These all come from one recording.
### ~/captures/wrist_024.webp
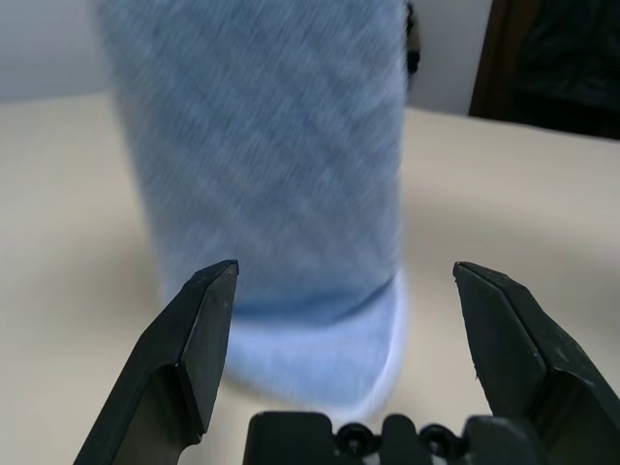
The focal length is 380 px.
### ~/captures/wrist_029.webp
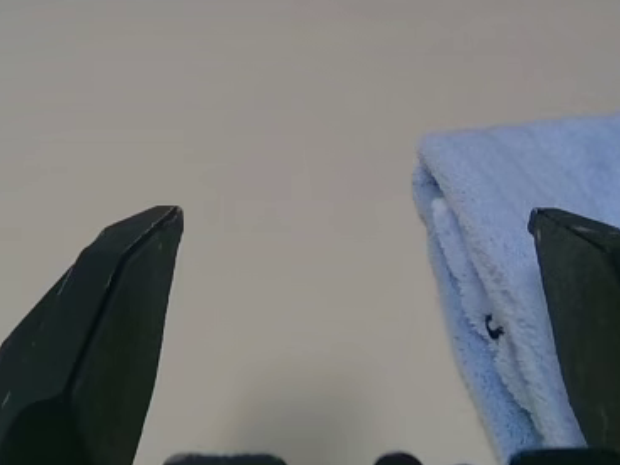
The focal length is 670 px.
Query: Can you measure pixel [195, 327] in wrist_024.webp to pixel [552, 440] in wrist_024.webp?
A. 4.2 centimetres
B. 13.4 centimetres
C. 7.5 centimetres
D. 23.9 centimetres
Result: C
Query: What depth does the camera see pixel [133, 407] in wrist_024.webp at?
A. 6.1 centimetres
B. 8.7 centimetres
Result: A
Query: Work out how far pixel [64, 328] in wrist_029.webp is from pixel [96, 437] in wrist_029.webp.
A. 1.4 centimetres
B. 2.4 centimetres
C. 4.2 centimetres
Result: A
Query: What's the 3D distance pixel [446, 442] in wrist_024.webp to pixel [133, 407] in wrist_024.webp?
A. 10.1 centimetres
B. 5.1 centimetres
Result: B
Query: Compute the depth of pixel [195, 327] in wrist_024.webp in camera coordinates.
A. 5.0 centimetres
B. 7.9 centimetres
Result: B
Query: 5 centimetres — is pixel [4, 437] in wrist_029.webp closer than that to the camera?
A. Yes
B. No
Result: B
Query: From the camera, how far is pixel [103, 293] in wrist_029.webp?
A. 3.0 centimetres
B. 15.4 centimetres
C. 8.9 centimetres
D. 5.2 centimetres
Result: C
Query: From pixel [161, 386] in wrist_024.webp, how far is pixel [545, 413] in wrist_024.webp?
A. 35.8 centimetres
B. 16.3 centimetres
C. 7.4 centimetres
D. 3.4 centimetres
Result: C
